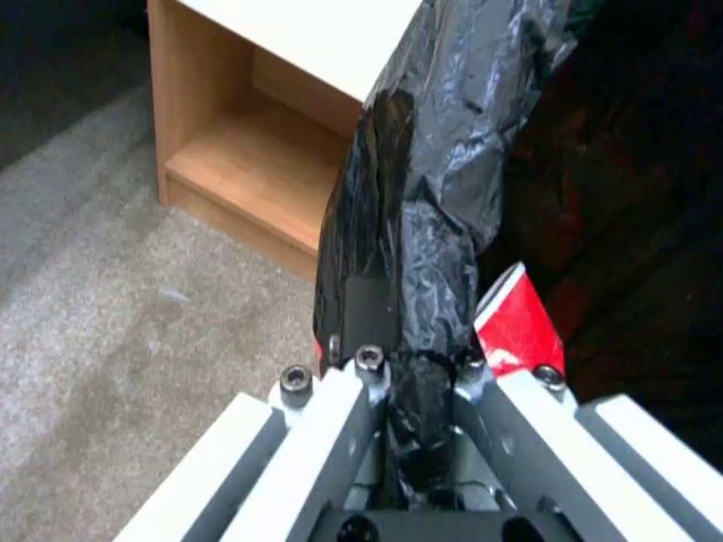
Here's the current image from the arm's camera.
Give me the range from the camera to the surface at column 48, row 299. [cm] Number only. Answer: 49.7
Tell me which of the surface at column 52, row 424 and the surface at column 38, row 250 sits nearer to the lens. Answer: surface at column 52, row 424
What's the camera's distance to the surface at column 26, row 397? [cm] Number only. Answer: 42.9
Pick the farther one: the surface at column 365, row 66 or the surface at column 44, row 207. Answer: surface at column 44, row 207
